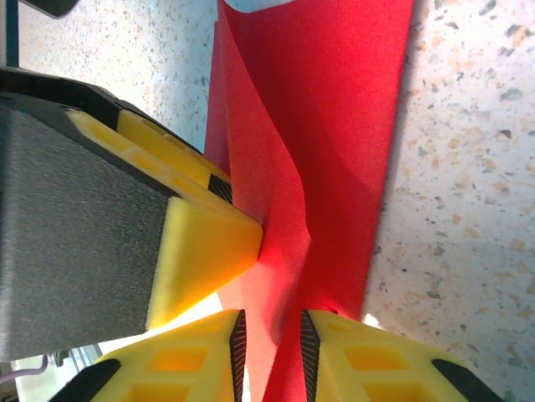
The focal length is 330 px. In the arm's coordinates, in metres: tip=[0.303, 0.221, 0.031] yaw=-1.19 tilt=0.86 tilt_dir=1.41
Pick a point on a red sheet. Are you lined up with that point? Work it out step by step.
Red sheet: at (307, 92)
Spot straight below the gripper: (312, 309)
Gap right in the picture: about -0.004 m
Gap up in the picture: about 0.071 m
Picture right, in the arm's axes = (cos(yaw), sin(yaw)) = (cos(-1.19), sin(-1.19)) = (0.372, -0.928)
Picture up, in the arm's axes = (-sin(yaw), cos(yaw)) = (0.928, 0.372)
Move = gap right * picture right + gap up * picture up = -0.004 * (0.372, -0.928) + 0.071 * (0.928, 0.372) = (0.064, 0.030) m
Target = tip + move = (0.303, 0.221) + (0.064, 0.030) = (0.367, 0.251) m
Length of the move = sqrt(0.064^2 + 0.030^2) = 0.071 m
Lined up (within 0.02 m)? 0.071 >= 0.02, so no
